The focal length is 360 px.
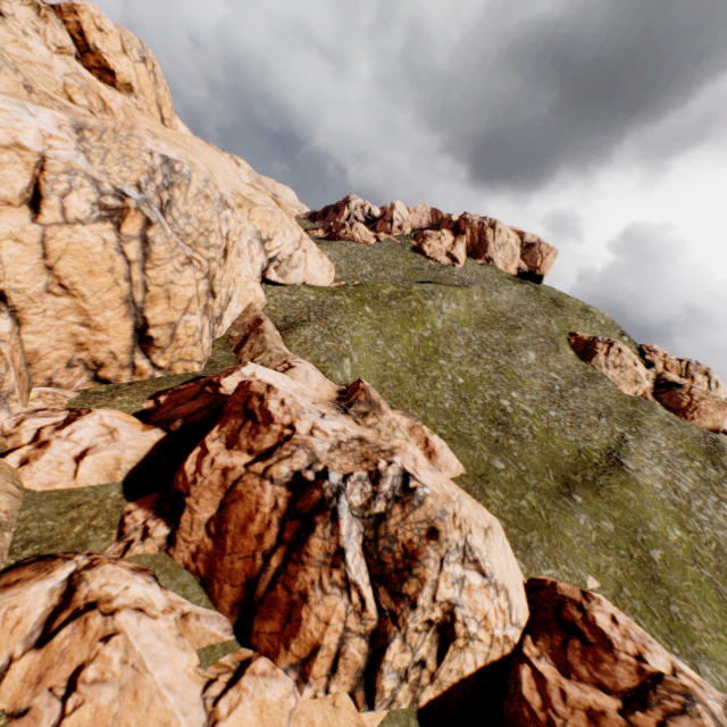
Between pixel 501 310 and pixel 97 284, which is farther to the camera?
pixel 501 310

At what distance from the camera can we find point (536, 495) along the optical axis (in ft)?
93.9

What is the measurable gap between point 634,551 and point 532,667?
18.2 metres

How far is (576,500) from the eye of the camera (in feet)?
97.2

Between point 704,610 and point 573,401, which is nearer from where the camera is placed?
point 704,610

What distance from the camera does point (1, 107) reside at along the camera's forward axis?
16.6 m

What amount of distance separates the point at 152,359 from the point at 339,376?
15.2 meters

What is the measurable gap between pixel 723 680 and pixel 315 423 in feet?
82.7

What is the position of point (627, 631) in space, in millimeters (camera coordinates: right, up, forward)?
(10705, -10844, 14734)

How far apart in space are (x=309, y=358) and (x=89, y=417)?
699 inches

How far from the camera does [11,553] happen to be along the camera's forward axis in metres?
13.4

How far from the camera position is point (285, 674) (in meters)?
12.6

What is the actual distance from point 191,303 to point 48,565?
17.3 m

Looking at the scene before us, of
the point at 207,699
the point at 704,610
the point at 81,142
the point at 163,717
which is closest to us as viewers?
the point at 163,717

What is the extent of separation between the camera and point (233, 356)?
1232 inches

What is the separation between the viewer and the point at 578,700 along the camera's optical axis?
12.5 m

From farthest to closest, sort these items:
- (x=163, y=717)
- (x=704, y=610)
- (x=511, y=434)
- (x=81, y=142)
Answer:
(x=511, y=434), (x=704, y=610), (x=81, y=142), (x=163, y=717)

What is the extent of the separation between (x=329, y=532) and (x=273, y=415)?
22.1 feet

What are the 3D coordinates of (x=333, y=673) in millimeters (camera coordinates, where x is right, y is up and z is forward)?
(-1055, -10844, 12734)

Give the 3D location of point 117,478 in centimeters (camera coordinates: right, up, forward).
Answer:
(-1209, -567, 1788)

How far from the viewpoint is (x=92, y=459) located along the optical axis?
17.6 metres

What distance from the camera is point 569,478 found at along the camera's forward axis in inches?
1276

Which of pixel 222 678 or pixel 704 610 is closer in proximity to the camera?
pixel 222 678
